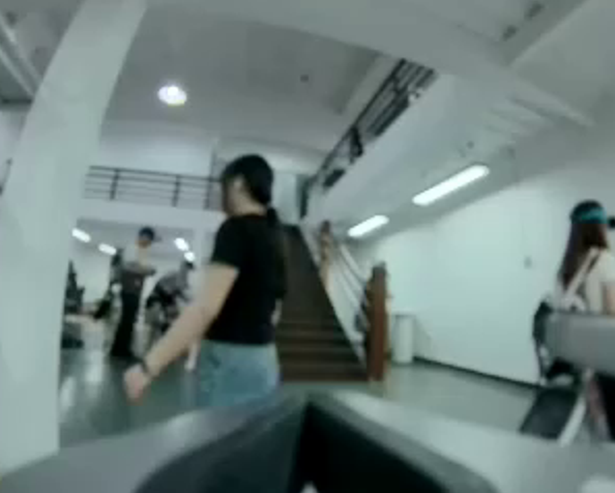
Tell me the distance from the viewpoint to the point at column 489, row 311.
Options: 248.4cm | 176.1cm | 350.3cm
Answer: 350.3cm
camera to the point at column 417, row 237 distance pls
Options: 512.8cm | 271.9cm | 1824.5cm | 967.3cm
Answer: 512.8cm
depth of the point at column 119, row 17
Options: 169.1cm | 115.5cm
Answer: 115.5cm
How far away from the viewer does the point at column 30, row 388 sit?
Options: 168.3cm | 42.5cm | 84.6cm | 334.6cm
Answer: 84.6cm
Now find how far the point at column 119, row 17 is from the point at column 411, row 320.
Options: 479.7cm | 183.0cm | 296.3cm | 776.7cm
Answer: 479.7cm
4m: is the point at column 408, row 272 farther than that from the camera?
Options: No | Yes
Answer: Yes
